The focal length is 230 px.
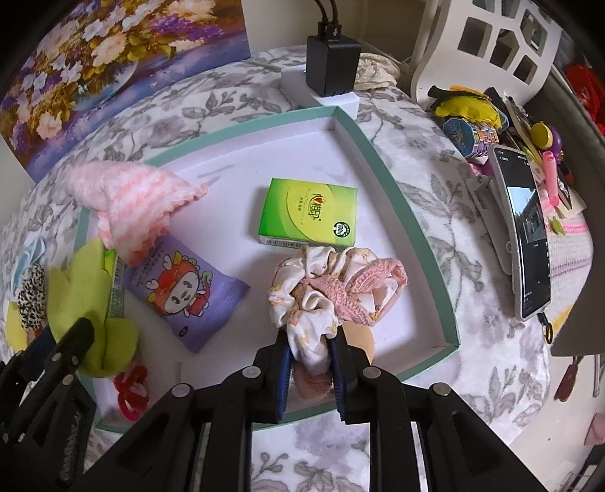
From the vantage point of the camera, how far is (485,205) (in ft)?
0.612

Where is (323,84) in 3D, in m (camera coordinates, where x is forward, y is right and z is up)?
(0.180, 0.017, 0.182)

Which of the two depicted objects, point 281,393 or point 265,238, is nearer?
point 281,393

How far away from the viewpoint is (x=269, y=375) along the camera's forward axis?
78mm

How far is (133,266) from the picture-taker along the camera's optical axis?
15.2cm

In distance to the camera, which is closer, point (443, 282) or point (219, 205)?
point (443, 282)

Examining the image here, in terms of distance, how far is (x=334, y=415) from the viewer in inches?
5.36

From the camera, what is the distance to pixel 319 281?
0.370 feet

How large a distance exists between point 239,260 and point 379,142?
0.602ft

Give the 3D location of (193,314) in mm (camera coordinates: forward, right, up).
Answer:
(137, -74, -31)

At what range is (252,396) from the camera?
0.069 metres

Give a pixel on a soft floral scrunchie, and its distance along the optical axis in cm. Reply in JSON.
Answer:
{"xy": [321, 291], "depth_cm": 11.0}

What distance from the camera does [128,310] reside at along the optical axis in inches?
6.05

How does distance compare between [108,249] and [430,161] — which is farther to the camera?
[430,161]

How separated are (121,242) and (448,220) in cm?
27.6

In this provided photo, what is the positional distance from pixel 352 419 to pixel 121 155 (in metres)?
0.369

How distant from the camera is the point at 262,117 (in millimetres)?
180

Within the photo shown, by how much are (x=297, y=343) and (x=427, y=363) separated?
9.0 cm
